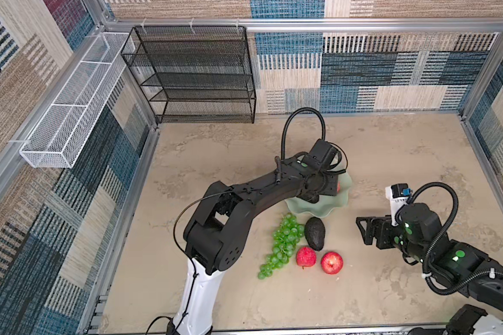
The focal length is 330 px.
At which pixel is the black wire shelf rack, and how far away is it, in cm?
(188, 74), 113.0 cm
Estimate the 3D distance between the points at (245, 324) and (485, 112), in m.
1.037
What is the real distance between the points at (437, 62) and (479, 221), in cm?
53.3
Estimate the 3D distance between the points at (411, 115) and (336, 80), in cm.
32.5
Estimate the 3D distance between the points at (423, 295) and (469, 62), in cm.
76.7
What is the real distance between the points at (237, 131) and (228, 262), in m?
0.692
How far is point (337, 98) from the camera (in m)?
1.227
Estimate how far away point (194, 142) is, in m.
1.167
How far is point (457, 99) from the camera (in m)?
1.239
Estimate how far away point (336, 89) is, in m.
1.195
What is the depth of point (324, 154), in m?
0.774
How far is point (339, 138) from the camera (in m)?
1.164
